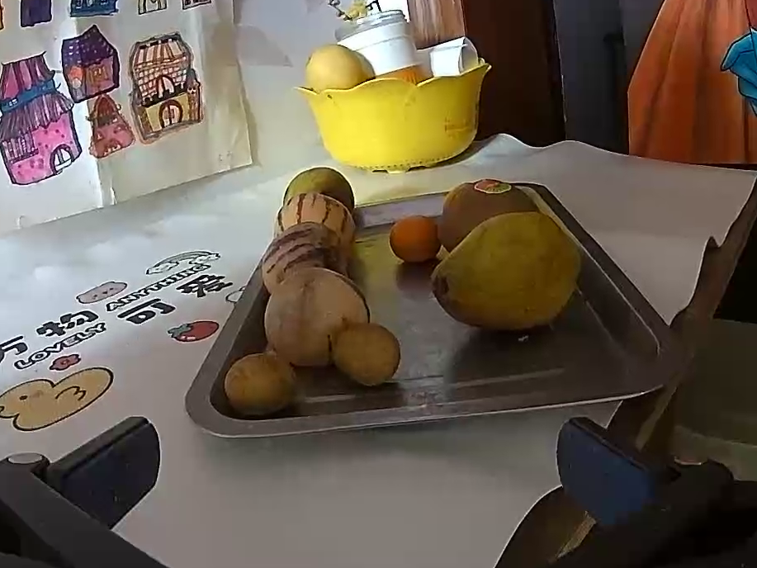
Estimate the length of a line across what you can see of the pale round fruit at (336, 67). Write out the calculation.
Actual size: about 6.4 cm
Edges: (305, 69), (370, 65)
Size in pixels = sqrt((370 - 305)^2 + (69 - 65)^2) = 65 px
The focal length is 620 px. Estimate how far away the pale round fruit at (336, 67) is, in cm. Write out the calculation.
Depth = focal length * actual size / size in pixels = 620 * 6.4 / 65 = 61.0 cm
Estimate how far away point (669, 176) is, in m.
0.507
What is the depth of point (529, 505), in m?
0.179
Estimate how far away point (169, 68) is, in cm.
57.6
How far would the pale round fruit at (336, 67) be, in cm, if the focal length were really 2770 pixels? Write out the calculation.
Depth = focal length * actual size / size in pixels = 2770 * 6.4 / 65 = 272.7 cm
